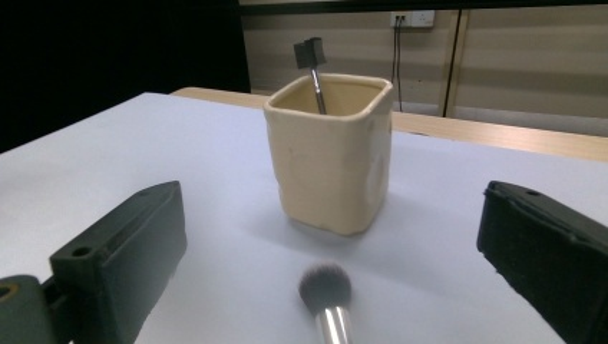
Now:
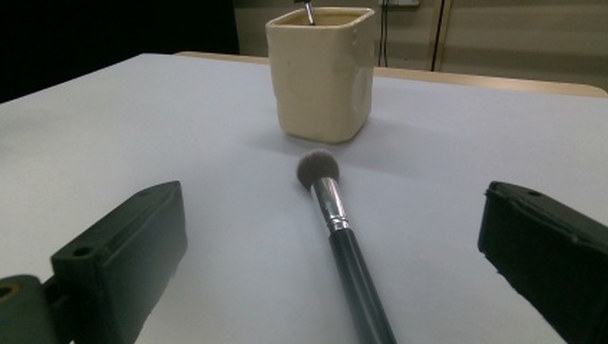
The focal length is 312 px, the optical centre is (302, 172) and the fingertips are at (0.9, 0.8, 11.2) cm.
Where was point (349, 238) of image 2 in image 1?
out of view
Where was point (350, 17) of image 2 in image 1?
[364, 90]
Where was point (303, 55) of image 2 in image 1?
[307, 144]
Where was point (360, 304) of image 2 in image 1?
out of view
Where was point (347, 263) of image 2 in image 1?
out of view
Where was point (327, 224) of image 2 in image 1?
out of view
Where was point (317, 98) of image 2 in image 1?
[325, 190]
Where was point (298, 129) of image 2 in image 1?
[304, 217]
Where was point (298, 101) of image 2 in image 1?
[303, 190]
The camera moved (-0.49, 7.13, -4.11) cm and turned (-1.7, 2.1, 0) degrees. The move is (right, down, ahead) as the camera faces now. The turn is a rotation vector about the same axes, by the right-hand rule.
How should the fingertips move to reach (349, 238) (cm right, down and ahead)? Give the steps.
Same point in image 1: out of view, so can't triangulate
Estimated depth: about 18.7 cm
Right of the camera = (x - centre x) * depth / focal length = (349 - 302) * 18.7 / 312 = 2.8 cm
Down from the camera = (y - centre y) * depth / focal length = (238 - 172) * 18.7 / 312 = 4.0 cm
Offset = (right, down, depth) - fingertips = (2.8, 4.0, 18.7) - (0.9, 0.8, 11.2) = (1.9, 3.2, 7.5) cm
Between the fingers? no
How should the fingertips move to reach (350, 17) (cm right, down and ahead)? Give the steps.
Same point in image 1: (364, 90)
Lens distortion: small
With the camera's turn undone = (364, 90) rotated by (1.7, -2.1, 0) degrees = (353, 81)
Disparity in y = 81 - 17 = 64 px
Pixels from centre = 81 - 172 = -91 px
Depth = (focal length * move down - pixels from centre * move ahead) / disparity = (312 * 7.13 - (-91) * (-4.11)) / 64 = (2224.56 - 374.01) / 64 = 1850.55 / 64 = 28.9 cm
Right of the camera = (x - centre x) * depth / focal length = (350 - 302) * 28.9 / 312 = 4.4 cm
Down from the camera = (y - centre y) * depth / focal length = (17 - 172) * 28.9 / 312 = -14.4 cm
Offset = (right, down, depth) - fingertips = (4.4, -14.4, 28.9) - (0.9, 0.8, 11.2) = (3.5, -15.2, 17.7) cm
Between the fingers? no
